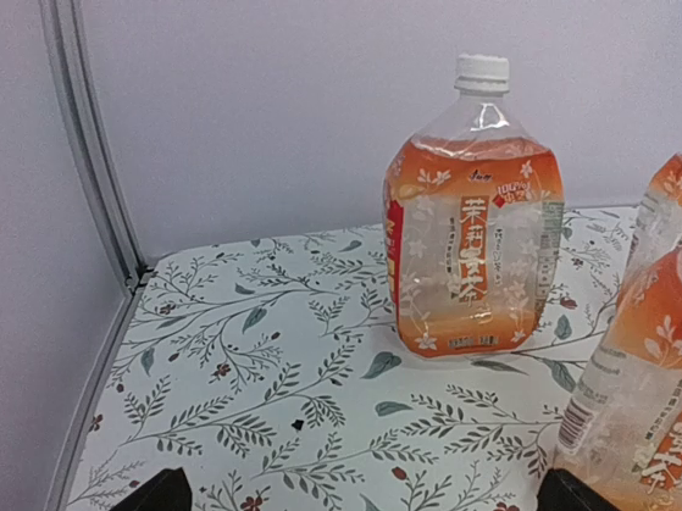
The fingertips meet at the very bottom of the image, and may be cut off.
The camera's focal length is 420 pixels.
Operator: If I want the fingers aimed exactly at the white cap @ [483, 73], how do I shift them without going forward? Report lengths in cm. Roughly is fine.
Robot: right: 6; up: 11
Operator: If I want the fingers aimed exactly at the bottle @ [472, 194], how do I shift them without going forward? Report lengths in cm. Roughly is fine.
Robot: right: 6; up: 4
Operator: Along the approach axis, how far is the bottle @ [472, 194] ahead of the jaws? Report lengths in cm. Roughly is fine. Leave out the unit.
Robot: 17
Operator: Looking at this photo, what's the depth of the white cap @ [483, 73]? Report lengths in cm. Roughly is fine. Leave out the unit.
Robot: 19
